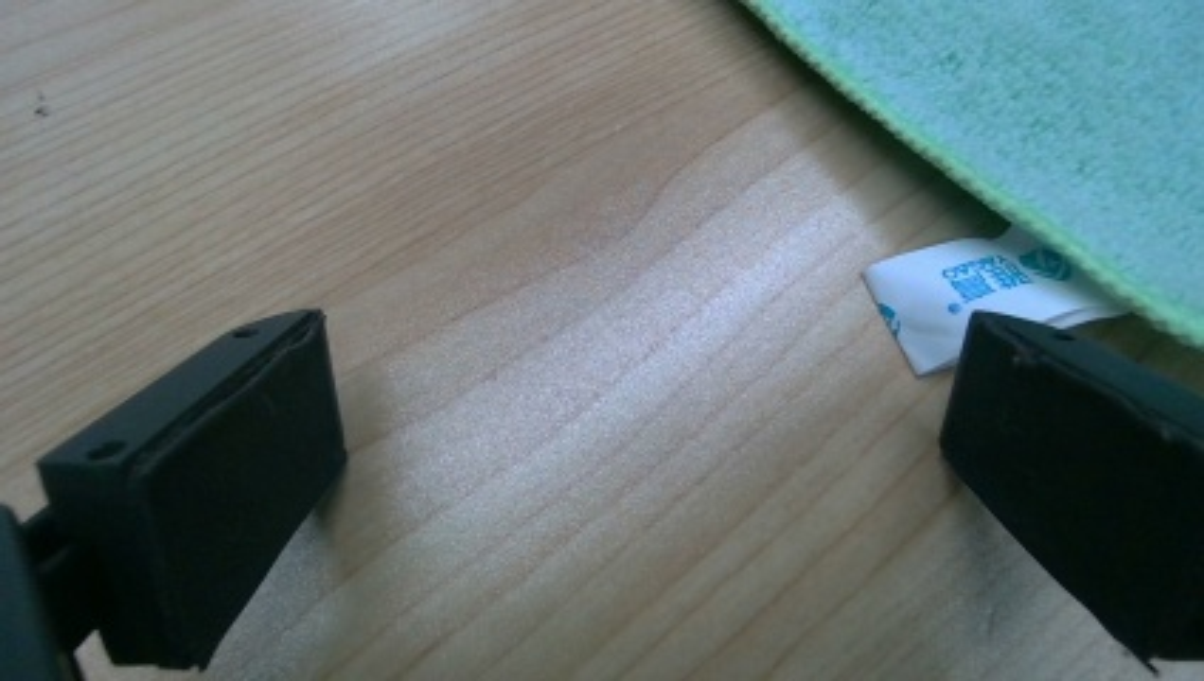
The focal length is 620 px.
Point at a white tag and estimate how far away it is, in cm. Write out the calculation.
Location: (1000, 276)
Opposite edges: (886, 323), (1071, 266)
Size in the image = √((1071 - 886)² + (323 - 266)²) = 194 px
Real size ≈ 3.4 cm
Depth = focal length × real size / size in the image = 620 × 3.4 / 194 = 10.9 cm
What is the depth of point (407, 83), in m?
0.122
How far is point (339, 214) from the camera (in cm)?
11.1
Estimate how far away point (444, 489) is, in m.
0.094
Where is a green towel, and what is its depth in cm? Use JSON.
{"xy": [1037, 92], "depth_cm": 11.8}
